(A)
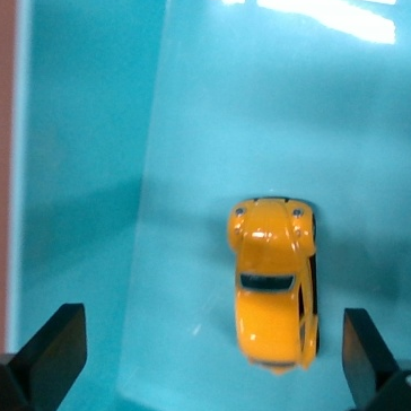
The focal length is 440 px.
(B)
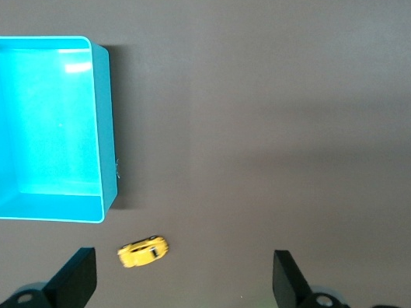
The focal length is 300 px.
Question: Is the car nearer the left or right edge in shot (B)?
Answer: left

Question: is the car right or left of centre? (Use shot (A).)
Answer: right

